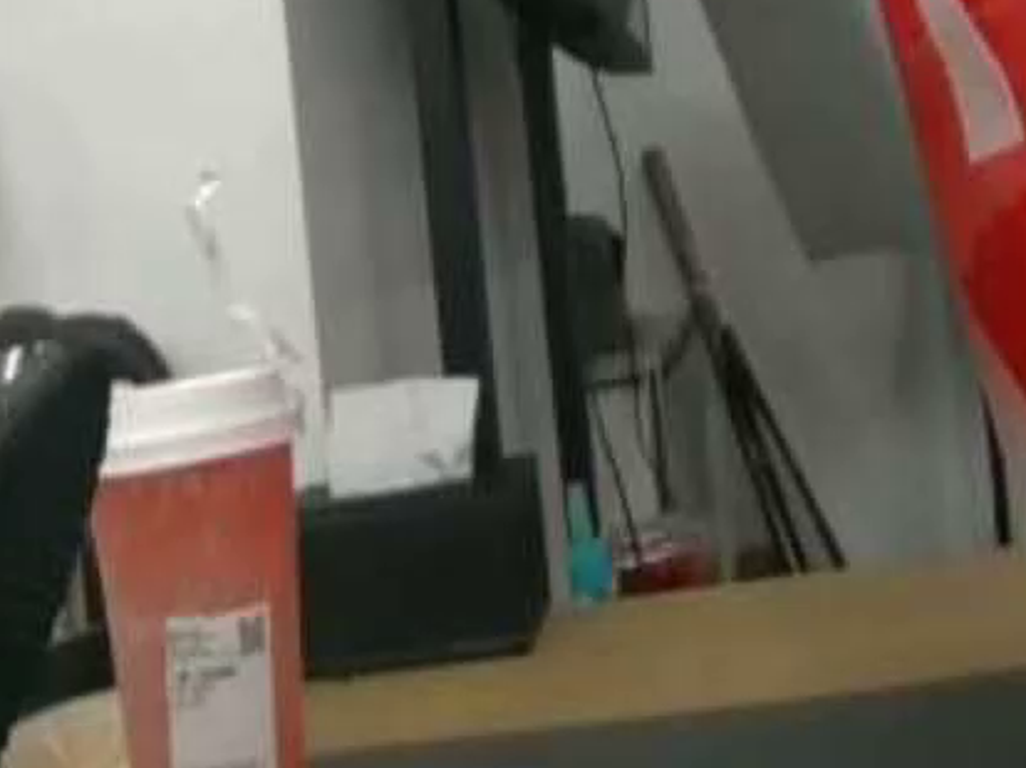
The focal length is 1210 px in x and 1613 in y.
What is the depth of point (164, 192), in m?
1.046
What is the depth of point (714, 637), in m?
0.852
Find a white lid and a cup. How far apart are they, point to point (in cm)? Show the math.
White lid: at (241, 410), depth ≈ 44.3 cm
Cup: at (192, 521), depth ≈ 43.1 cm
Difference in the image plane ≈ 3.3 cm
Depth difference = 44.3 − 43.1 = 1.2 cm
Total distance = √(difference in the image plane² + depth difference²) = √(3.3² + 1.2²) = 3.5 cm
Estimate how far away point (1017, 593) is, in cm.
81.6
